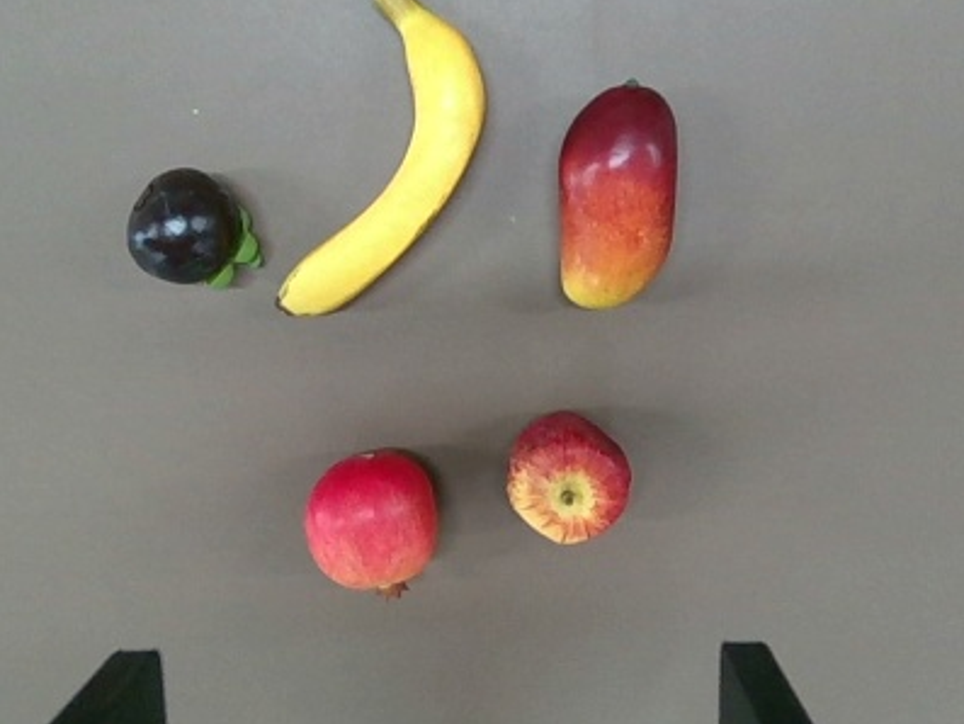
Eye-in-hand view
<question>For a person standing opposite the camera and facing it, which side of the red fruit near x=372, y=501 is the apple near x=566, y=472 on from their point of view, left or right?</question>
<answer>left</answer>
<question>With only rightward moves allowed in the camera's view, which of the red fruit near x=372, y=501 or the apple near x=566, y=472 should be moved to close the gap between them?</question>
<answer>the red fruit</answer>
